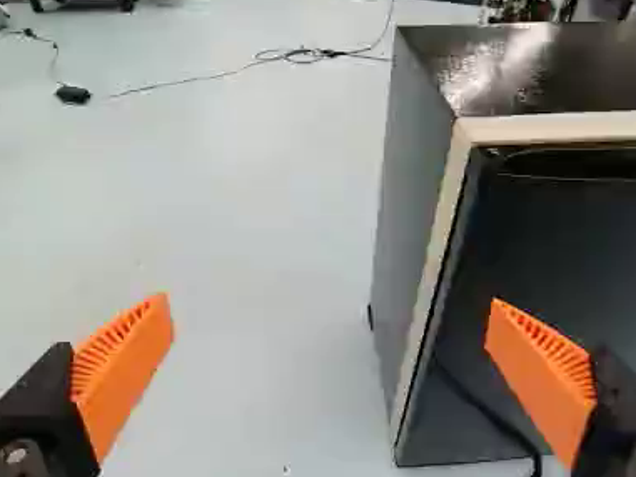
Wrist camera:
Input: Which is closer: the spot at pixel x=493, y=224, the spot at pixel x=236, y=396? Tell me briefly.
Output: Should be the spot at pixel x=493, y=224.
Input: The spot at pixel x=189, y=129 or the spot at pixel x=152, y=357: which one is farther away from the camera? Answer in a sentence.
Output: That would be the spot at pixel x=189, y=129.
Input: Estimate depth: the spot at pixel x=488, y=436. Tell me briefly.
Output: About 799 mm from the camera.
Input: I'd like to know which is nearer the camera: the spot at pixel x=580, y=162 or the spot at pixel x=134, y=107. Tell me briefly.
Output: Closer: the spot at pixel x=580, y=162
